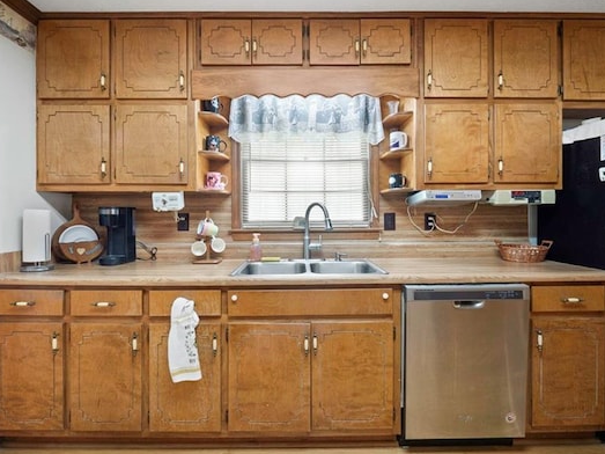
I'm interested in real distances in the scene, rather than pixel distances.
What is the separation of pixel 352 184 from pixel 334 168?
17cm

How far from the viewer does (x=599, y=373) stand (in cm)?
200

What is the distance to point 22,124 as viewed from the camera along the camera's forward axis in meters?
2.22

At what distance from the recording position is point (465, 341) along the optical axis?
1.95m

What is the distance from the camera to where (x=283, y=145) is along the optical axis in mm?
2736

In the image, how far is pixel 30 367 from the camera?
1.98 meters

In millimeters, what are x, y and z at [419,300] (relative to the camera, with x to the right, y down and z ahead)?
(593, 371, 1944)

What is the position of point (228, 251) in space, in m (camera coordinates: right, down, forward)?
(-0.52, 0.17, 2.69)

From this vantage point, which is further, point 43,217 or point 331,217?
point 331,217

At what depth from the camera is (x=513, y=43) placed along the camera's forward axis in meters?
2.29

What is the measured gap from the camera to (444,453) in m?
2.00

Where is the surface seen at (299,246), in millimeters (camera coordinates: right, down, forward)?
(-23, 132, 2682)

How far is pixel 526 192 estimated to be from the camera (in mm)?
2325

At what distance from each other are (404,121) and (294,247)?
3.69 ft

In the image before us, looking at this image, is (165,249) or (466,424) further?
(165,249)

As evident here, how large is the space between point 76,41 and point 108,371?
75.3 inches

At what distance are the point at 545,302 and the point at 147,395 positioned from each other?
212cm

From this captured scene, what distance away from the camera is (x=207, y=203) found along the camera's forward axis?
2.70m

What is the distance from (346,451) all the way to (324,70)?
2.13 meters

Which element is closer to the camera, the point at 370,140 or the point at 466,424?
the point at 466,424

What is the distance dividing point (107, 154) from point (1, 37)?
0.77m
